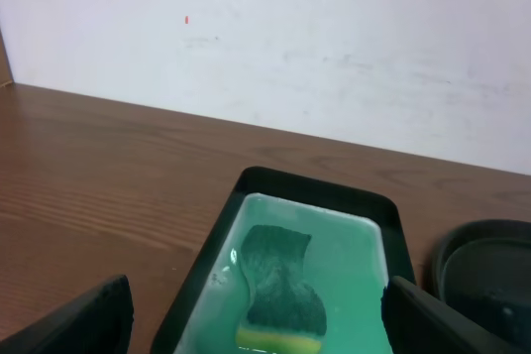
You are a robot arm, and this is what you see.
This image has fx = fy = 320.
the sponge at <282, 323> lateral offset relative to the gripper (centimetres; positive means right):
1.8
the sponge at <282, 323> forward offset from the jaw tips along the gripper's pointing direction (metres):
0.093
